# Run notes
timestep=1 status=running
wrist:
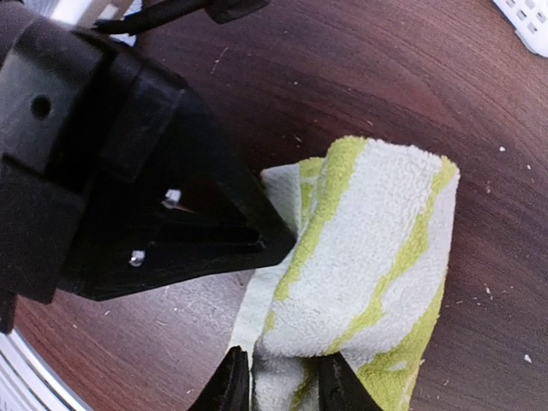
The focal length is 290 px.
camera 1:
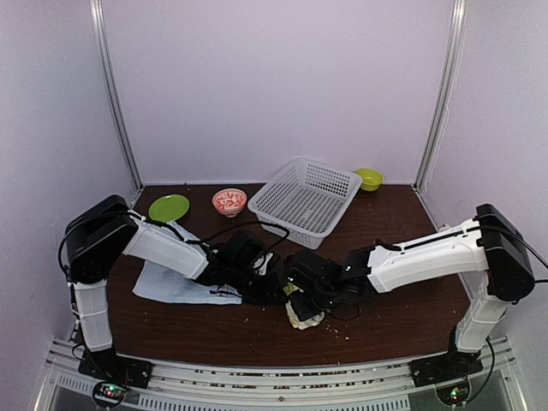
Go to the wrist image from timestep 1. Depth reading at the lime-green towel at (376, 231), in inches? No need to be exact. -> Close to 3 inches.
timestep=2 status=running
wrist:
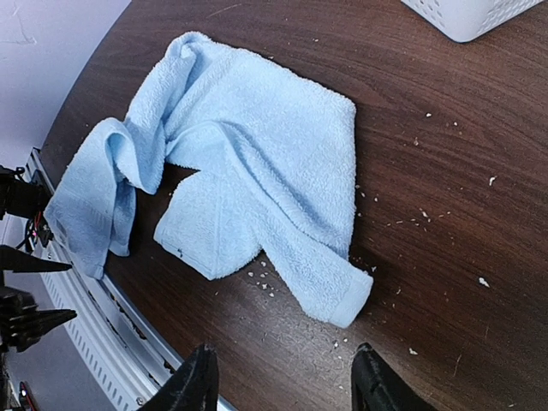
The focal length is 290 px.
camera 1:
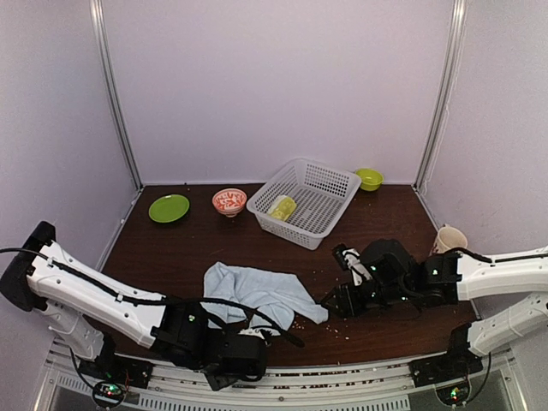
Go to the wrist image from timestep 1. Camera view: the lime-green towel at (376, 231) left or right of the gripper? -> Right, that's it.
